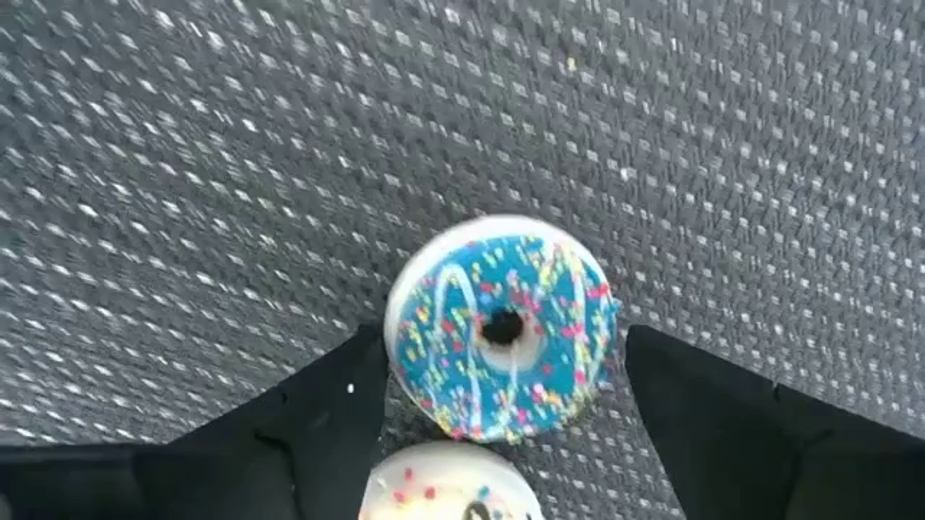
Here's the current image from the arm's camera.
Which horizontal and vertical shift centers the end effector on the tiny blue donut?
0.2 centimetres left / 1.2 centimetres up.
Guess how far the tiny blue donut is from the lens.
About 9.8 centimetres.
